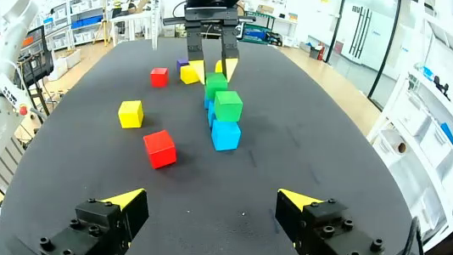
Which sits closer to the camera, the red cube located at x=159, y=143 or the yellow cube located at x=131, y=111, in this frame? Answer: red cube
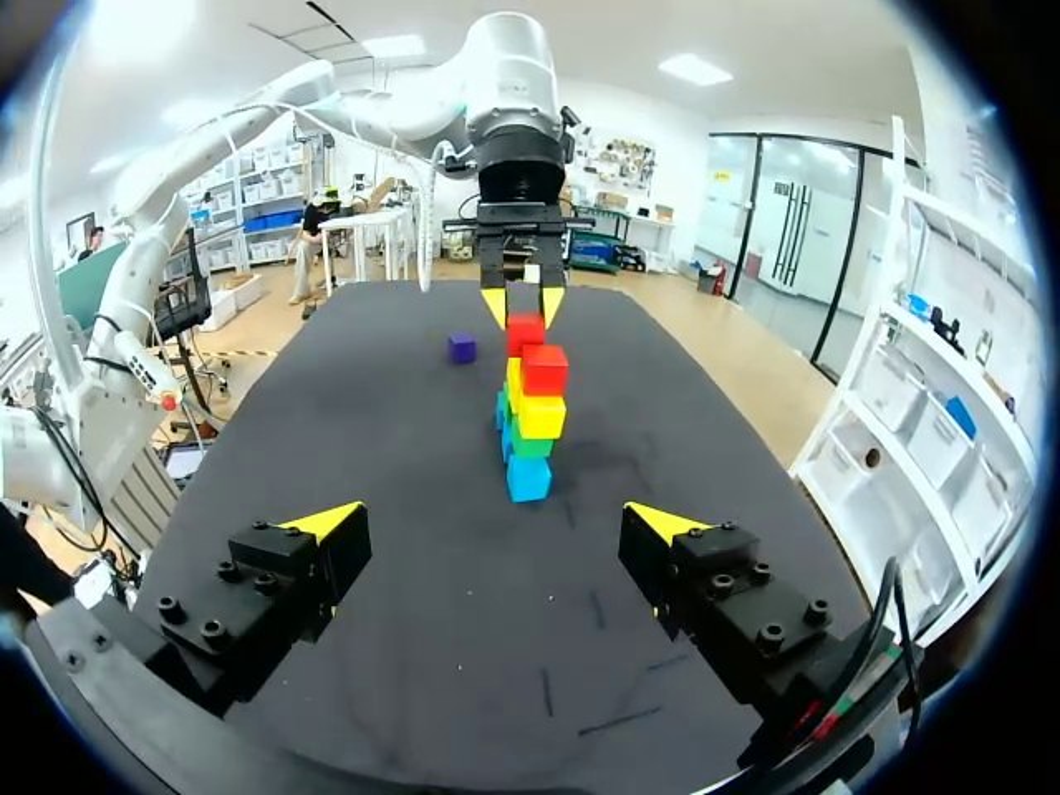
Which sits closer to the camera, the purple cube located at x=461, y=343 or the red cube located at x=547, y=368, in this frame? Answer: red cube
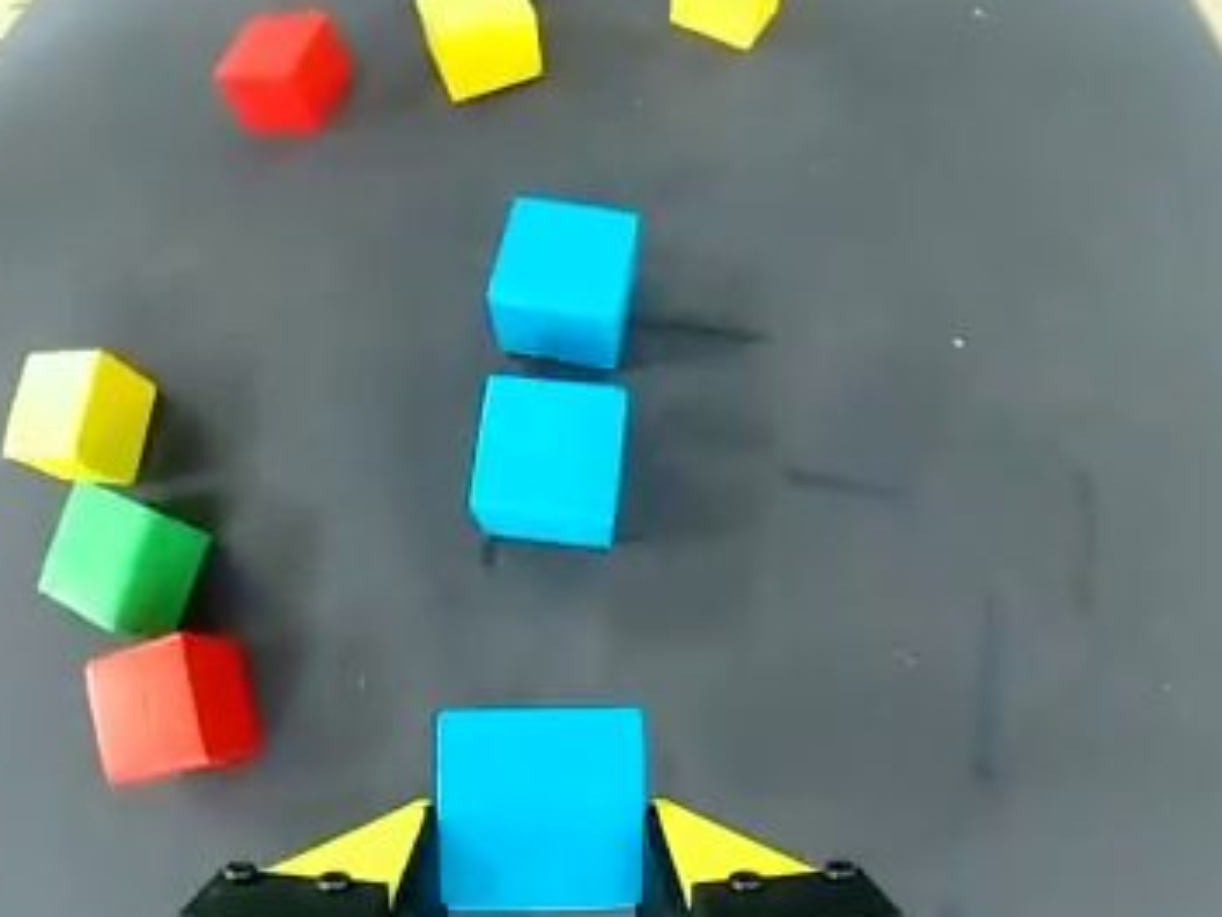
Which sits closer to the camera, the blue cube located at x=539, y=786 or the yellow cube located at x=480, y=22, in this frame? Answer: blue cube
